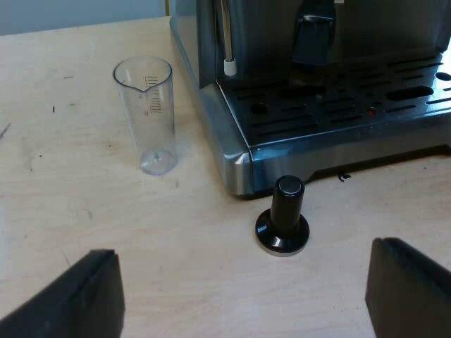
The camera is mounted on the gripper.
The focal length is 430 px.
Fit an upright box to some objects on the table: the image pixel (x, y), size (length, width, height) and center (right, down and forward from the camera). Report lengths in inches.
black coffee tamper: [281, 229]; [1.9, 1.4, 2.7]; [2.0, 1.7, 14.3] in

